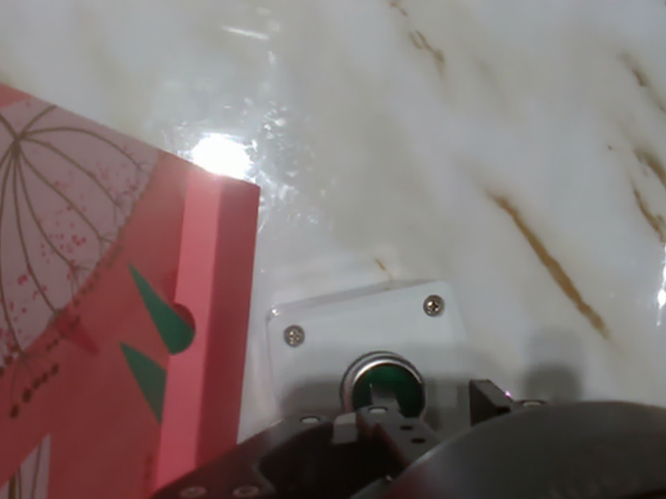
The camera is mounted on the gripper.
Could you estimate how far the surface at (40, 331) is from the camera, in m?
0.196 m
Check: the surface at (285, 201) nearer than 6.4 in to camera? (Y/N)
N
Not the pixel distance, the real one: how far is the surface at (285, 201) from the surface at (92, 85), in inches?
4.1 in
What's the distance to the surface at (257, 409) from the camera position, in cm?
29.4 cm
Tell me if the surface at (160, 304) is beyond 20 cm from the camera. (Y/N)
Y
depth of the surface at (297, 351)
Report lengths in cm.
22.6 cm
